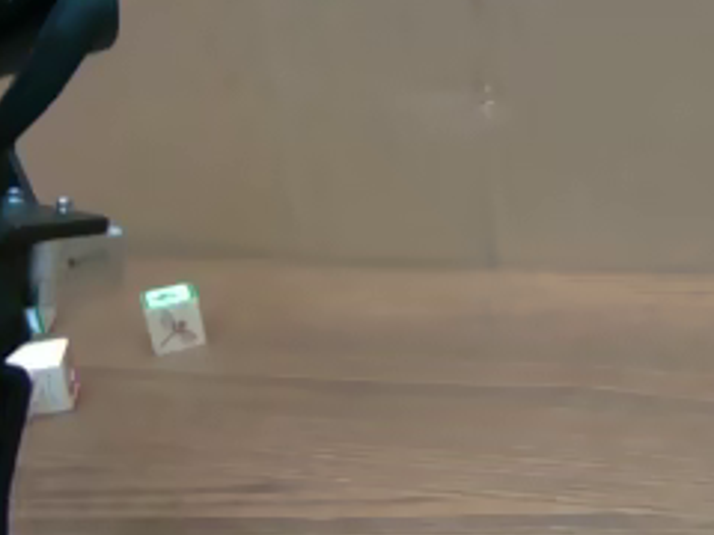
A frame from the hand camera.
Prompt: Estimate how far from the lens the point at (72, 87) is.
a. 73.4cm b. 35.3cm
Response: a

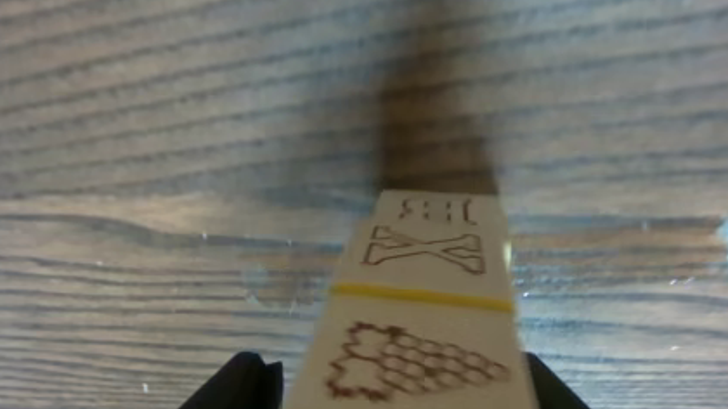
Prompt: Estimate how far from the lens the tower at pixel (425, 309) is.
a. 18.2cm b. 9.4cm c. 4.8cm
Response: b

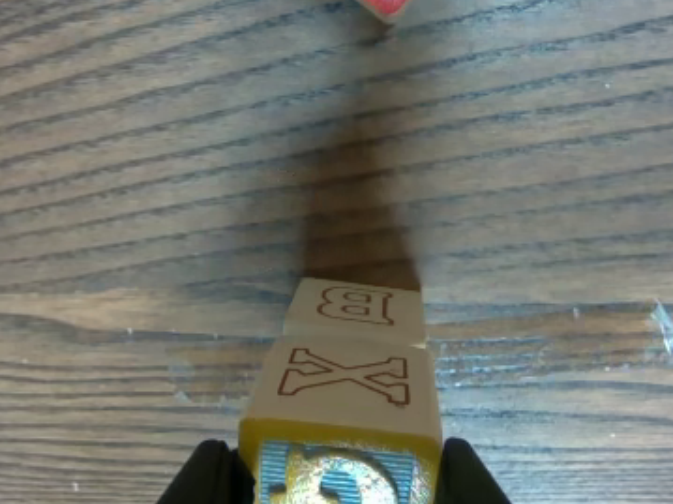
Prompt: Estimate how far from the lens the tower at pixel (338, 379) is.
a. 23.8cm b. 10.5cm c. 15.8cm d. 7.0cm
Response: b

